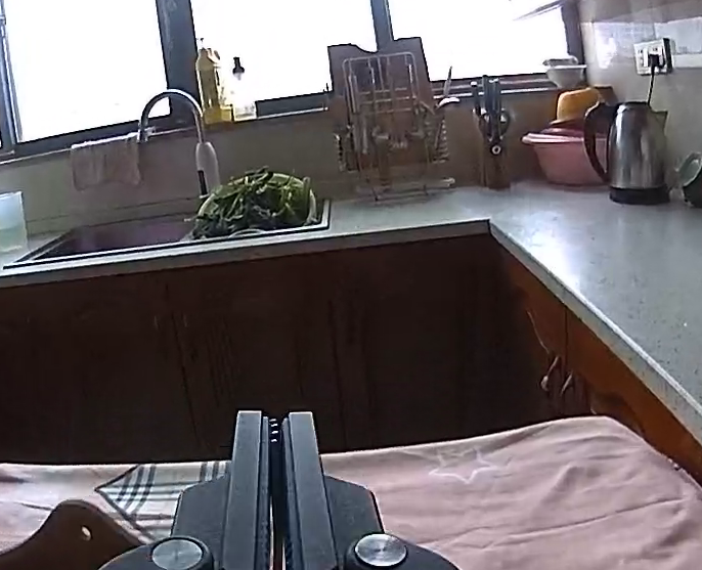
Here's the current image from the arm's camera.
> What distance is there between pixel x=199, y=447 and pixel x=445, y=476 in metres? Answer in a sentence.
The real-world distance between pixel x=199, y=447 and pixel x=445, y=476 is approximately 1.05 meters.
> Pixel x=487, y=213 is how far from pixel x=89, y=154 in metres? Tell me briefly.
As the crow flies, pixel x=89, y=154 to pixel x=487, y=213 is 1.19 meters.
> Tell me the distance from the camera to pixel x=187, y=1. I need it in metres. Tell me briefly.
Pixel x=187, y=1 is at a depth of 1.86 meters.
> Tell me the distance from the viewpoint to pixel x=445, y=476. I need it in metres. Answer in a sentence.
In this image, the depth of pixel x=445, y=476 is roughly 0.55 meters.
> Camera-to-pixel x=199, y=447 range in metres? Tell me briefly.
The depth of pixel x=199, y=447 is 1.46 meters.
> At what distance from the camera does pixel x=594, y=273 appear in metres? Tell me briefly.
Looking through the camera, pixel x=594, y=273 is about 0.89 meters away.
> In this picture, how far from the camera is pixel x=89, y=154 in metres? Answer in a sentence.
The estimated depth of pixel x=89, y=154 from the camera is 1.77 meters.
